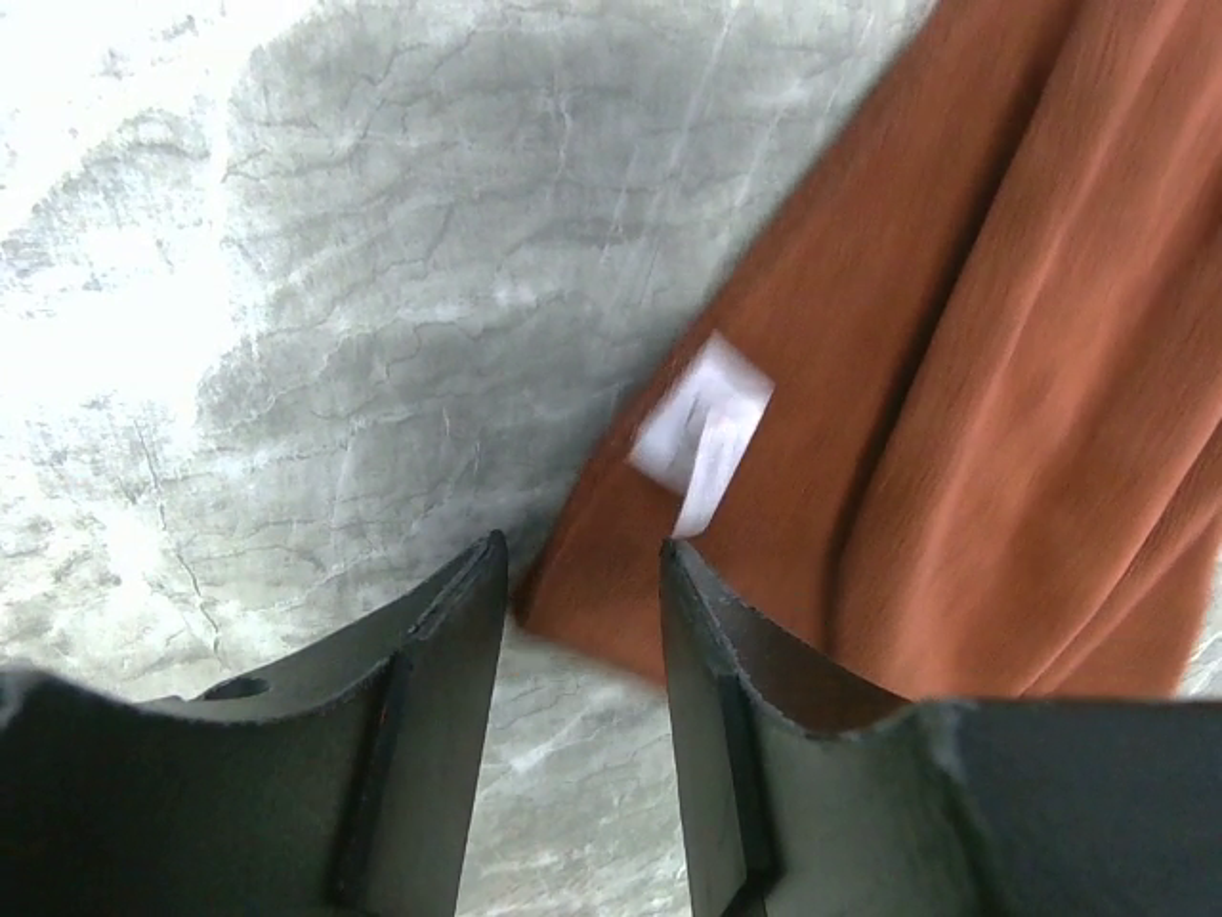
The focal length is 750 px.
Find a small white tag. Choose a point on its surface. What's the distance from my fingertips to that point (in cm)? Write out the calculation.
Where the fingertips would meet: pixel (578, 552), depth: about 14.9 cm
Small white tag: pixel (690, 447), depth: about 14.8 cm
Ahead = object depth - fingertip depth = 14.8 - 14.9 = -0.1 cm
Right of the fingertips: about 2.2 cm
Down from the fingertips: about -2.1 cm
Total distance = sqrt(ahead^2 + right^2 + down^2) = sqrt((-0.1)^2 + 2.2^2 + (-2.1)^2) = 3.0 cm
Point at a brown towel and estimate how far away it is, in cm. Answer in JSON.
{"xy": [969, 505], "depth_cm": 16.9}
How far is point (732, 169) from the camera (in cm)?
13.2
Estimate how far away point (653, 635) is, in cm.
16.9
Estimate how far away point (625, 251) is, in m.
0.133
